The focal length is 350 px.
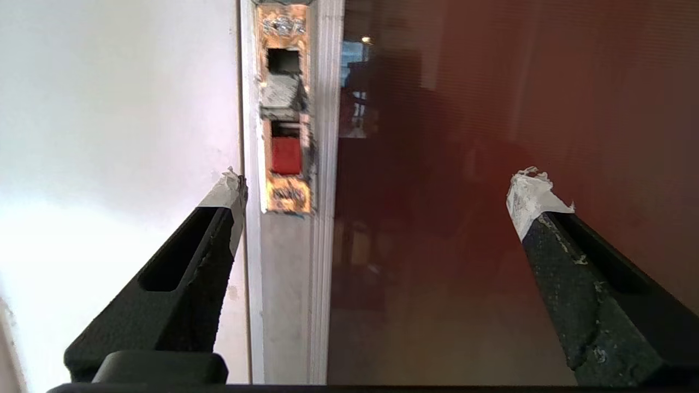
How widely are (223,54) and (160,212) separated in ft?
0.790

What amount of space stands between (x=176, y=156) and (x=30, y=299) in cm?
40.3

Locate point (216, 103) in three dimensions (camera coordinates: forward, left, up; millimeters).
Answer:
(453, 175, 121)

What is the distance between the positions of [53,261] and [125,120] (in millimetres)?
286

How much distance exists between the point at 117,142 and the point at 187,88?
136 mm

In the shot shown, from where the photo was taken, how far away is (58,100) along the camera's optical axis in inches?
18.98

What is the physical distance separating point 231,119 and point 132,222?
8.89 inches

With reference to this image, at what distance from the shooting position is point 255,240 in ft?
1.517

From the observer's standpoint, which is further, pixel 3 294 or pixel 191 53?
pixel 3 294

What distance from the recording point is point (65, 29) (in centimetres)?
45.3

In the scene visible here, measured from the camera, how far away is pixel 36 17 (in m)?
0.452

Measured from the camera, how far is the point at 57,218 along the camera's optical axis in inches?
21.22

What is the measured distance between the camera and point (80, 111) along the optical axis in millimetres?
482

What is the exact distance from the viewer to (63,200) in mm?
528

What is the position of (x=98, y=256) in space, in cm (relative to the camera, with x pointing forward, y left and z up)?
(54.6, 39.8, -9.3)

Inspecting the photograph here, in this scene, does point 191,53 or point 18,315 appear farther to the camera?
point 18,315

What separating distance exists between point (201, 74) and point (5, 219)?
16.73 inches

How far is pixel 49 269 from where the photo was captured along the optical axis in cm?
57.0

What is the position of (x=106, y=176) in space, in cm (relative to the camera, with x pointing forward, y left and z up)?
(50.5, 35.6, 3.1)

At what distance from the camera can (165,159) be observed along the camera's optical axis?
482 millimetres
